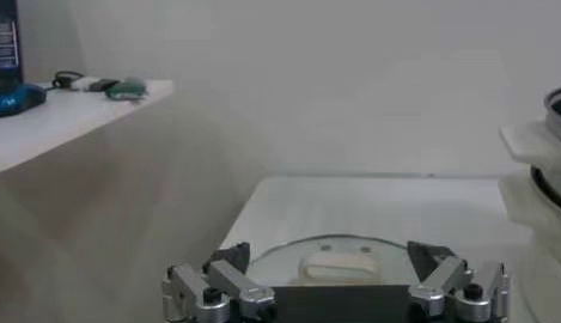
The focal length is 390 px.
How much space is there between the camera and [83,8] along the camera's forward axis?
0.76 m

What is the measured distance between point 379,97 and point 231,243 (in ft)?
1.17

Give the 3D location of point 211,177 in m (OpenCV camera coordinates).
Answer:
(-0.140, 0.033, 0.819)

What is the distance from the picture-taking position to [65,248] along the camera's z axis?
0.97 m

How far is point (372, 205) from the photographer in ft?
2.09

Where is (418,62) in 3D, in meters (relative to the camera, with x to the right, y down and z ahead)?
(0.235, -0.168, 0.652)

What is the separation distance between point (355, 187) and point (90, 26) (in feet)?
1.92

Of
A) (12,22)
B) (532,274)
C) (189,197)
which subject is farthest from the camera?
(189,197)

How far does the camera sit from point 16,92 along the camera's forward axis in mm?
503

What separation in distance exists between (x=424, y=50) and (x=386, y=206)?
26.8 cm

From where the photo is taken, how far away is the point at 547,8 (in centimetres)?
57.4

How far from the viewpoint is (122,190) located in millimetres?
879

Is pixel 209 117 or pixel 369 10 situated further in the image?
pixel 209 117

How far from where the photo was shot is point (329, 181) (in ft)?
2.41

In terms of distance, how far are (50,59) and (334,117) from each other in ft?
1.90

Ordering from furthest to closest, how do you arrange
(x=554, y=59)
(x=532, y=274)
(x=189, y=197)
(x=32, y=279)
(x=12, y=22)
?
1. (x=32, y=279)
2. (x=189, y=197)
3. (x=12, y=22)
4. (x=554, y=59)
5. (x=532, y=274)

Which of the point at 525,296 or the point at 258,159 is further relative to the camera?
the point at 258,159

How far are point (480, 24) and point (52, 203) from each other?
3.147 ft

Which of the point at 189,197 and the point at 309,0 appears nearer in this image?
the point at 309,0

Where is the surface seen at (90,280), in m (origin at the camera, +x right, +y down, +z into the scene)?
(-0.462, 0.290, 0.996)

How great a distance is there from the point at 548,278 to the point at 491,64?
0.40 m

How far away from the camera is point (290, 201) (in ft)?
2.21

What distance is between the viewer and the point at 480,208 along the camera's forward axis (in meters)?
0.59
